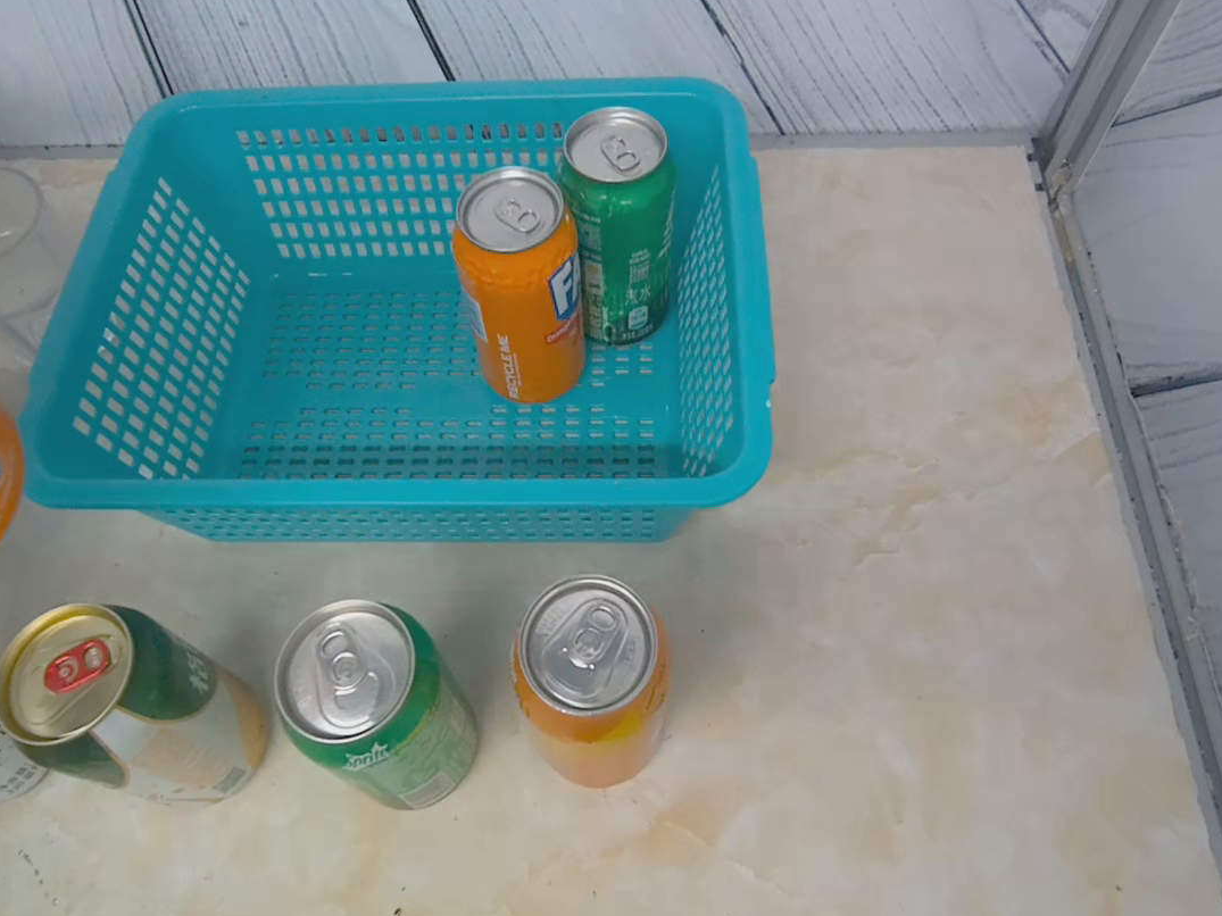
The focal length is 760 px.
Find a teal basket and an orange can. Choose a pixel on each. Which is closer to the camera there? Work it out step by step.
Teal basket: pixel (263, 394), depth ~ 48.1 cm
Orange can: pixel (513, 215), depth ~ 36.9 cm
Depths: 36.9 < 48.1
Closer: orange can
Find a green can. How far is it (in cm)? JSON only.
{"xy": [376, 713], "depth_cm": 28.1}
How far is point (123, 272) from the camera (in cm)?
40.0
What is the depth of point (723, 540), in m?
0.428
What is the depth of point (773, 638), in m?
0.405
